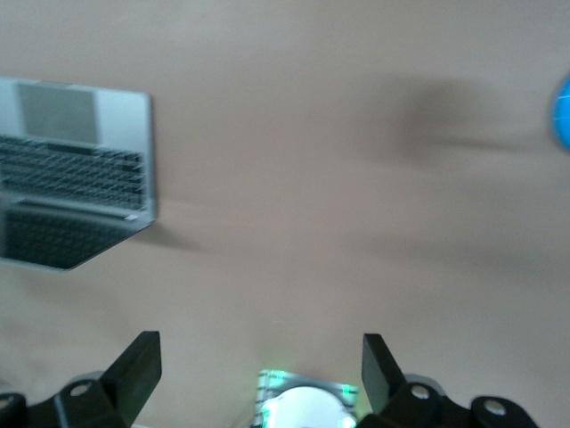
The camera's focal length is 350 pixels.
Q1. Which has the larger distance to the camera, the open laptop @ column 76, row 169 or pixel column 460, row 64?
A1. open laptop @ column 76, row 169

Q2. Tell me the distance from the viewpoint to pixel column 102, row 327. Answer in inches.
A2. 27.9

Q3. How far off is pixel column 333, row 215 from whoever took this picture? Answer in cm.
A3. 55.3

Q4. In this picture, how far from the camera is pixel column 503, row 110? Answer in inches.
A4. 18.4

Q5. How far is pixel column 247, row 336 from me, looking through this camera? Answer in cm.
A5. 66.5

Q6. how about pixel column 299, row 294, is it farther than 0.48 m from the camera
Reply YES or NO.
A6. YES

